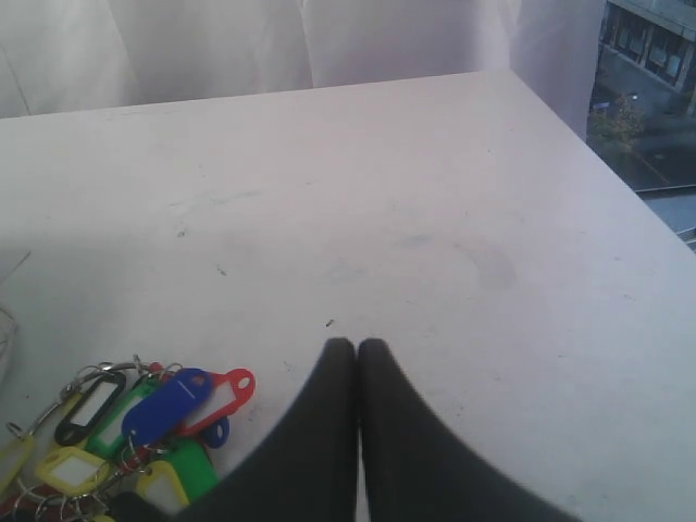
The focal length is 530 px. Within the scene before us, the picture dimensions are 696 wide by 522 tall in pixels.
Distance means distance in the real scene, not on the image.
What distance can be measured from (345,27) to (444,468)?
30.41 inches

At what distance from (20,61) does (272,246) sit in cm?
53.0

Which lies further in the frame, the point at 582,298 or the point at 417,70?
the point at 417,70

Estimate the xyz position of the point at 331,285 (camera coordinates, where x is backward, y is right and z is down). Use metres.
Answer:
(-0.396, -0.012, 0.035)

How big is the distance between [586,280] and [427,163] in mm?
208

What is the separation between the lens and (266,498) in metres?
0.063

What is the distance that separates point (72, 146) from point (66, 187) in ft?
0.354

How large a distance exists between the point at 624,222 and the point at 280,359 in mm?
297

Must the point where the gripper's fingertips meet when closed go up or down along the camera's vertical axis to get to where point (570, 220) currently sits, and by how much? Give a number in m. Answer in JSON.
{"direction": "up", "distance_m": 0.049}

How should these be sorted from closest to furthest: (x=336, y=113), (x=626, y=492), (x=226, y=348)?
(x=626, y=492) < (x=226, y=348) < (x=336, y=113)

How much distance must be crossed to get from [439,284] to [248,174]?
0.817ft

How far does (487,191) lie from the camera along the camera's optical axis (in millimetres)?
488

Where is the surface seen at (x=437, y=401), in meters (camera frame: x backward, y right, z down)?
(-0.307, 0.052, 0.093)

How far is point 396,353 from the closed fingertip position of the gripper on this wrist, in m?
0.224

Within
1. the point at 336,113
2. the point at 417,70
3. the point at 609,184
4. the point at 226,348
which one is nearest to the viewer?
the point at 226,348

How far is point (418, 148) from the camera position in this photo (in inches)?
22.34

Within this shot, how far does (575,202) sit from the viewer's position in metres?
0.463

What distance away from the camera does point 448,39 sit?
0.800 meters

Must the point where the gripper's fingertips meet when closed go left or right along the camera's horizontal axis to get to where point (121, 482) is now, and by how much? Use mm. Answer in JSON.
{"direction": "left", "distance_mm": 109}

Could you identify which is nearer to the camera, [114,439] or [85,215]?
[114,439]

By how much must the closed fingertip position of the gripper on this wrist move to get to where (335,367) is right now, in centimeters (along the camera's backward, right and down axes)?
(1.9, -0.4, -0.9)

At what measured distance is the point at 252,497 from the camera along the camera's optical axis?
0.064 meters

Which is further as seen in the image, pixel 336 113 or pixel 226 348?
pixel 336 113

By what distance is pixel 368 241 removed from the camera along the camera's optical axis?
43.8 centimetres

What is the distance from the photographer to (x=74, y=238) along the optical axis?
1.536 ft

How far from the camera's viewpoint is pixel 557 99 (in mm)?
871

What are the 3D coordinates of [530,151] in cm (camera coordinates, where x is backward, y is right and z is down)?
(-54.4, 18.5, -8.8)
